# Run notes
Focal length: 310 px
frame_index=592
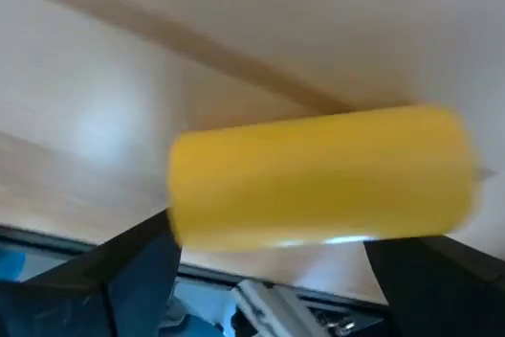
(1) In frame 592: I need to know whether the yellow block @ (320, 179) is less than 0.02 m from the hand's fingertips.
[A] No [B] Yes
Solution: [A] No
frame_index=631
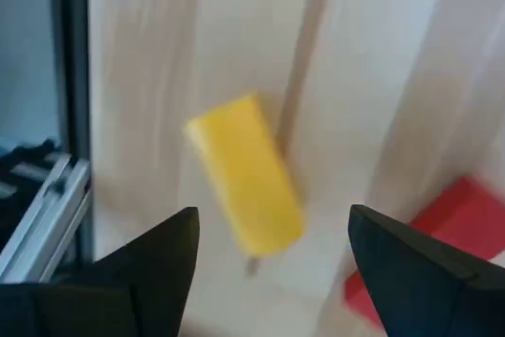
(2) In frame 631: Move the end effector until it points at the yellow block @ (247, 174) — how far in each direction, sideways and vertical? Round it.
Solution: Left 0.01 m, then up 0.01 m.
